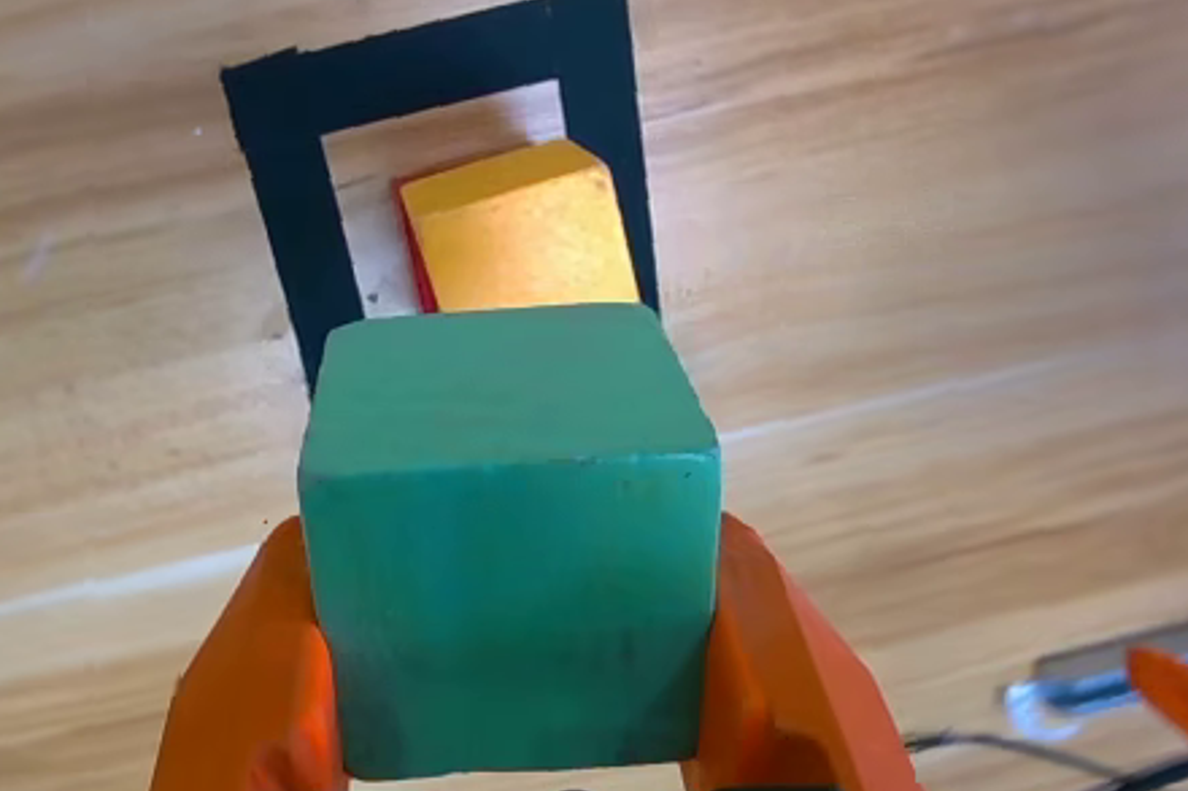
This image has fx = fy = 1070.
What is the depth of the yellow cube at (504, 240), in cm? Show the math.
Physical span ≈ 4.1 cm
Endpoints: (414, 260), (619, 215)
Apparent span = sqrt((619 - 414)^2 + (260 - 215)^2) = 210 px
Depth = focal length * physical span / apparent span = 1070 * 4.1 / 210 = 20.9 cm
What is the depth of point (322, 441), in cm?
11.0
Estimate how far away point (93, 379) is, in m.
0.291
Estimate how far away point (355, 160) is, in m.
0.274
